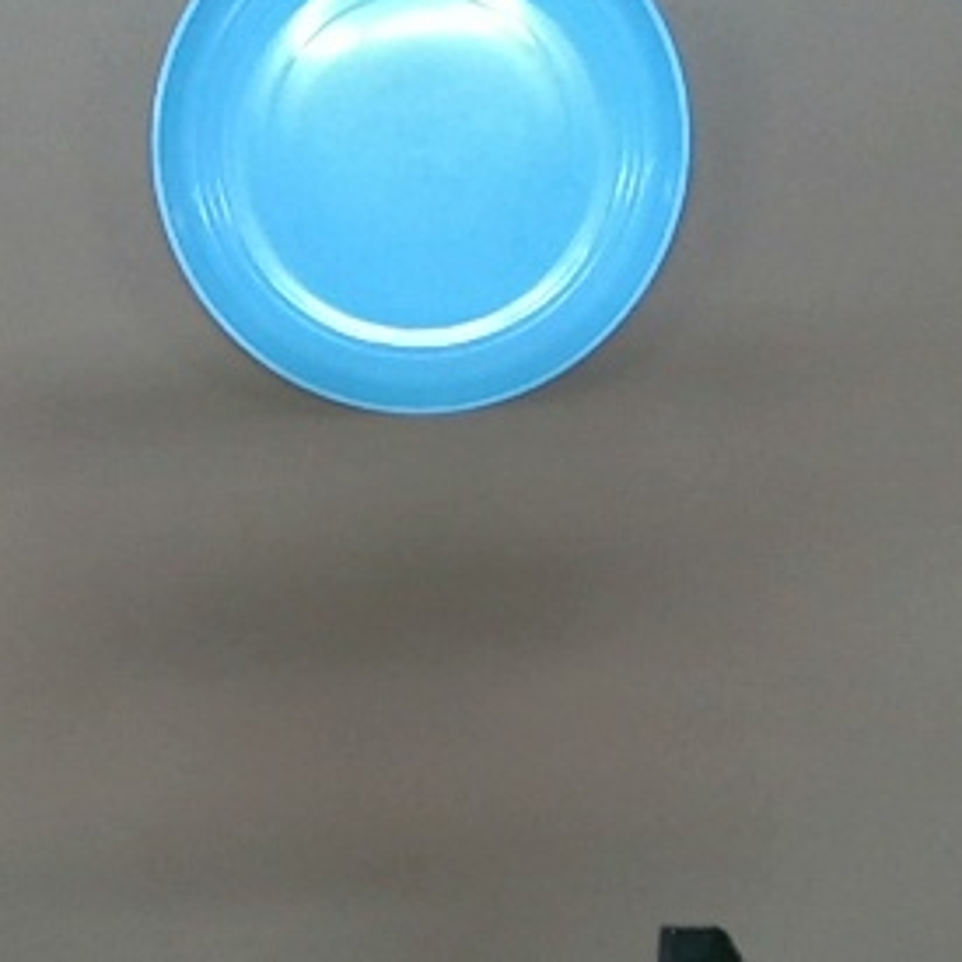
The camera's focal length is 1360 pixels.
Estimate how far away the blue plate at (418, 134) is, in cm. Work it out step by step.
Physical span ≈ 19.6 cm
Opposite edges: (155, 139), (687, 139)
Apparent span = 687 − 155 = 532 px
Depth = focal length × physical span / apparent span = 1360 × 19.6 / 532 = 50.1 cm
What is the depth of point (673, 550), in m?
0.558
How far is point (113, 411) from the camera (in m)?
0.551
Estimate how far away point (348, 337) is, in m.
0.529
